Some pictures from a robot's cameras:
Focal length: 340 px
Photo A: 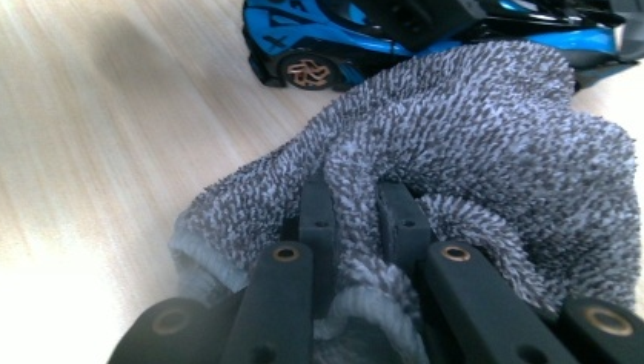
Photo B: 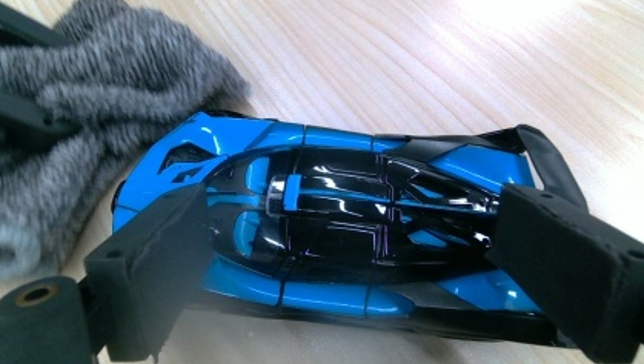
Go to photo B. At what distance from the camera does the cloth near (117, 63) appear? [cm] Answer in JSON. {"answer_cm": 12.5}
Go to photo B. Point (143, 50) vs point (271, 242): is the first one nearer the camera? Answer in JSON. {"answer": false}
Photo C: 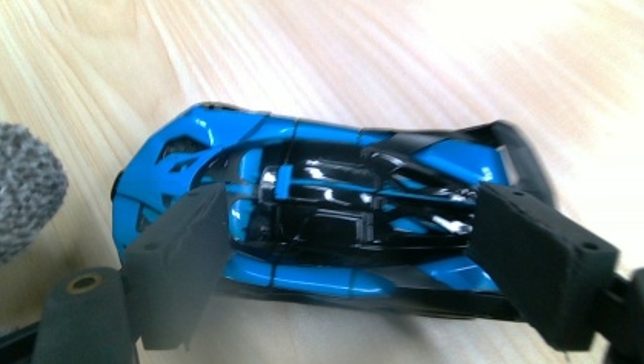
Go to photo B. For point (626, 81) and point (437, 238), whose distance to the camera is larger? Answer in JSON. {"answer": "point (626, 81)"}
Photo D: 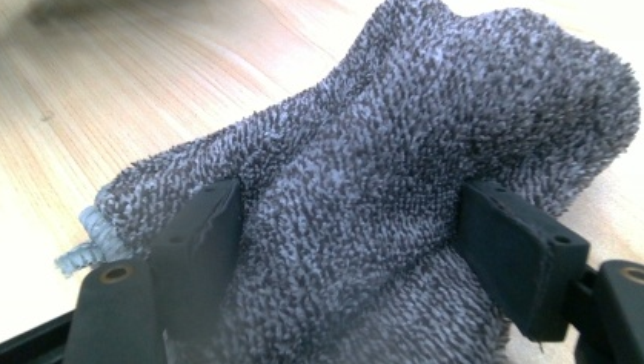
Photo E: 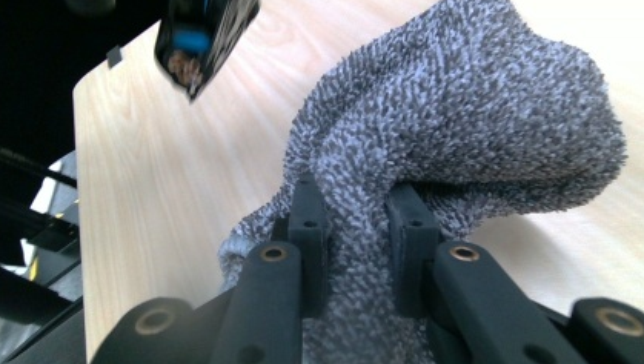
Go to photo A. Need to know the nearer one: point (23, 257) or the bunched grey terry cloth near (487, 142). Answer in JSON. {"answer": "bunched grey terry cloth near (487, 142)"}
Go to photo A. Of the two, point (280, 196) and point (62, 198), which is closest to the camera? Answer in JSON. {"answer": "point (280, 196)"}
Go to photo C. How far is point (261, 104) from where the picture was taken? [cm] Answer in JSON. {"answer_cm": 15.5}
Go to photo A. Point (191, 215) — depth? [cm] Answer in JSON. {"answer_cm": 9.2}
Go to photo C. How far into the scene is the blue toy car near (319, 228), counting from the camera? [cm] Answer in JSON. {"answer_cm": 10.2}
